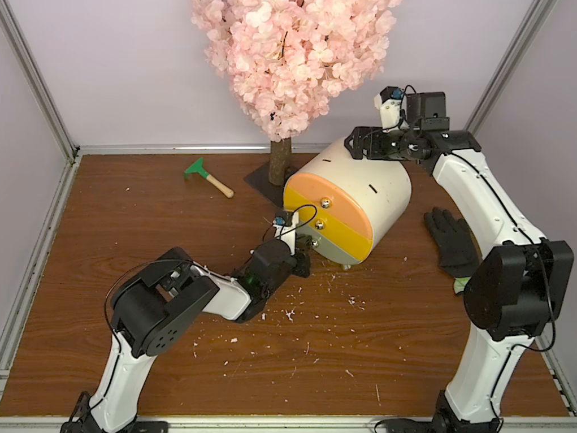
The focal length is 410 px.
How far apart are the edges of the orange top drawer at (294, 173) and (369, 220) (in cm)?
19.3
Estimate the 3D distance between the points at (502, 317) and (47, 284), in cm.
92.5
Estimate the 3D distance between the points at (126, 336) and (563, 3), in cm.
108.6
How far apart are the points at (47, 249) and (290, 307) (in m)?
0.630
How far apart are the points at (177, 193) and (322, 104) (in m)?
0.472
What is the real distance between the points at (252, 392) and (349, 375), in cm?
20.0
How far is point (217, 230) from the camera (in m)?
1.052
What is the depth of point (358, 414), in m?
0.781
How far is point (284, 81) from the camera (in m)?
0.717
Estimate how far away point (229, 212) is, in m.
1.088
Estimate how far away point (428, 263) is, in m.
0.995
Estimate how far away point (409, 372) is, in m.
0.836
